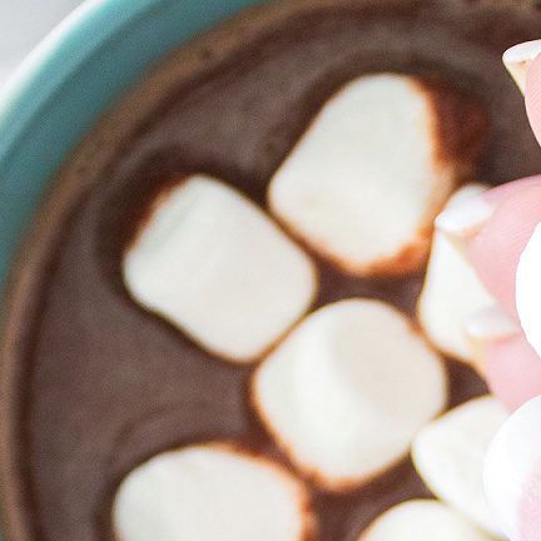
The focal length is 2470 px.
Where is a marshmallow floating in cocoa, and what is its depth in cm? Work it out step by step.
Position in the image: (377, 172)
Edge pixels: (307, 242), (453, 94)
Apparent span = √((453 − 307)² + (242 − 94)²) = 208 px
Physical span ≈ 1.8 cm
Distance = focal length × physical span / apparent span = 2470 × 1.8 / 208 = 21.4 cm
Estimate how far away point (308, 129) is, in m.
0.213
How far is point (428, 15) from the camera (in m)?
0.210
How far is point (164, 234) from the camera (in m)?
0.210
